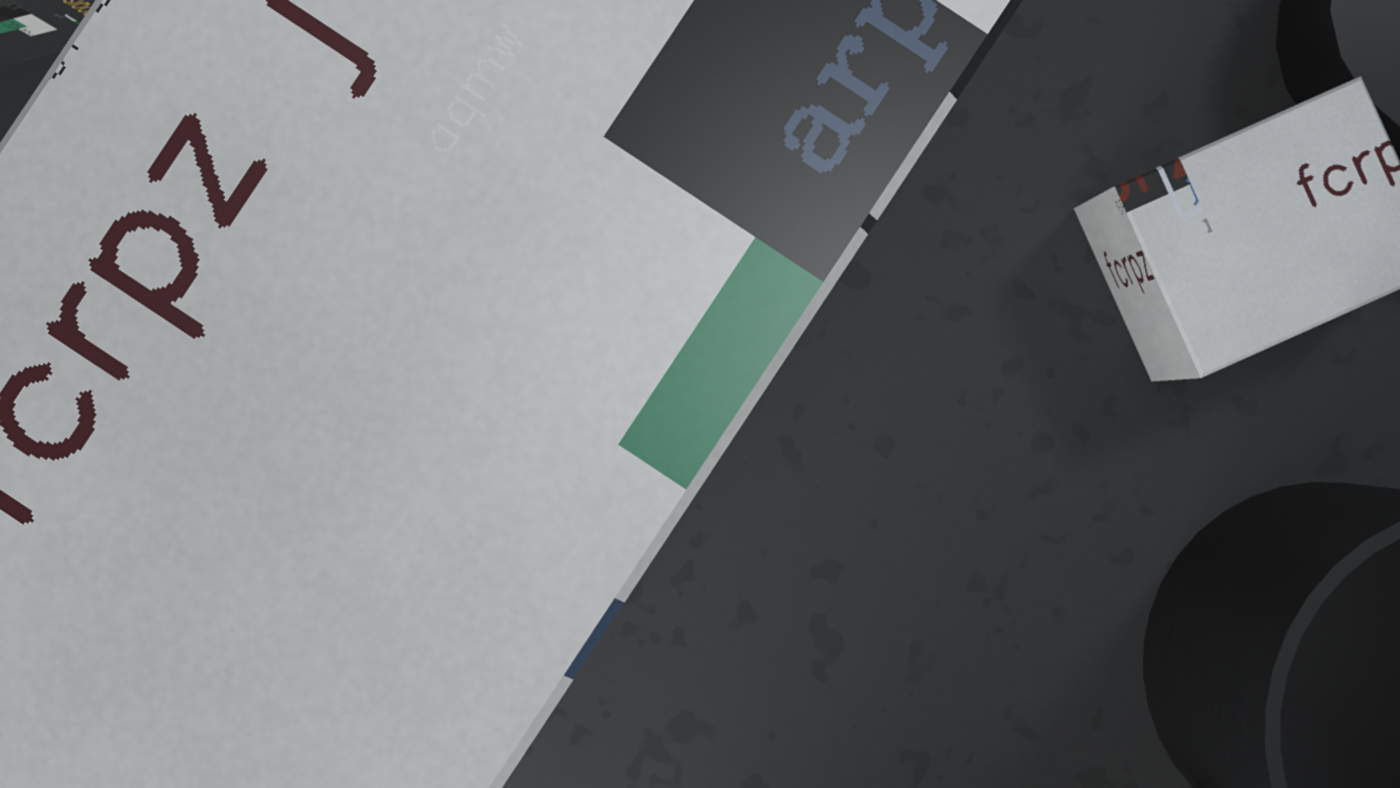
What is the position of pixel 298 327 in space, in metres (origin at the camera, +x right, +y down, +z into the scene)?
(-0.029, -0.005, 0.117)

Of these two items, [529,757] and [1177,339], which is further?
[529,757]

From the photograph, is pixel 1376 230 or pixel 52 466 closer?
pixel 52 466

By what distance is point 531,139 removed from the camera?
0.117 metres

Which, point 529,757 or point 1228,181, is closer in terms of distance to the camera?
point 1228,181

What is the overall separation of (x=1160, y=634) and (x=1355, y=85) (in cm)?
13.7

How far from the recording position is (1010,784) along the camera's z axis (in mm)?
405

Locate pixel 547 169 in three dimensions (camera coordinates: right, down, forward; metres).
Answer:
(-0.011, -0.016, 0.117)

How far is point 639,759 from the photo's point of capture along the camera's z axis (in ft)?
1.328

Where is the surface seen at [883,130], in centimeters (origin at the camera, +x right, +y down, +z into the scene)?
(1.3, -1.9, 11.7)

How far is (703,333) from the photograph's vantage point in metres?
0.117

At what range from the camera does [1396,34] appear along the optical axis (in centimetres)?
40.3

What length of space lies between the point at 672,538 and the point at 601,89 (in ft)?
0.964

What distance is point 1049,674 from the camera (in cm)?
40.5

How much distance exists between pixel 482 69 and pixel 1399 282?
0.992ft

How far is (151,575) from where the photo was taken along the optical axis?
0.384ft

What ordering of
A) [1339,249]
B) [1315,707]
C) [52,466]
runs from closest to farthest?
[52,466], [1339,249], [1315,707]

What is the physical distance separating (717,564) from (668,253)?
0.961 ft

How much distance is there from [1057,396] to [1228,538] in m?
0.054

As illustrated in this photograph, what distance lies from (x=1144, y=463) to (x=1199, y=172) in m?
0.079

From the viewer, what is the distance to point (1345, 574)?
0.317 metres

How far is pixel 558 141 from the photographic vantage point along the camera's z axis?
0.117m

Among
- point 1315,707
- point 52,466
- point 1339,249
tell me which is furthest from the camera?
point 1315,707
